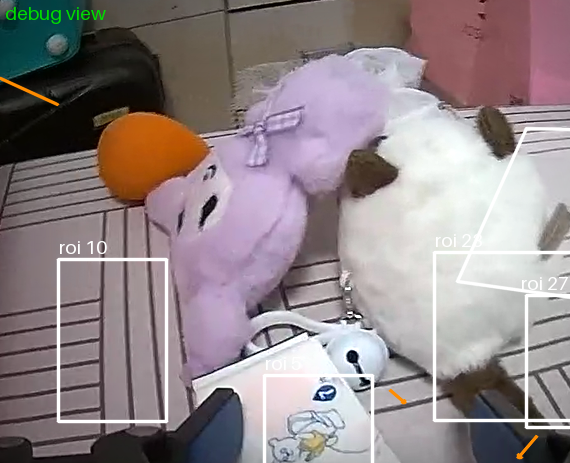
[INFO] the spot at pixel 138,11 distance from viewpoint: 36.4 inches
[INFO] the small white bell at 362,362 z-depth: 7.6 inches
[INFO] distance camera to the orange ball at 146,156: 10.6 inches
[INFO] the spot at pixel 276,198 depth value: 7.9 inches
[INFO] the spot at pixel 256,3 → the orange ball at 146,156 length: 31.2 inches
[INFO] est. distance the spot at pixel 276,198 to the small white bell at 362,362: 2.4 inches
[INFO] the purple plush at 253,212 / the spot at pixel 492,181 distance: 3.0 inches
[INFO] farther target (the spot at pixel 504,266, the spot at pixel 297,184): the spot at pixel 297,184
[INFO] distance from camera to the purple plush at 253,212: 7.9 inches
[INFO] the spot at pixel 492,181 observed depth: 7.0 inches
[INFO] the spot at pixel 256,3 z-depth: 38.7 inches
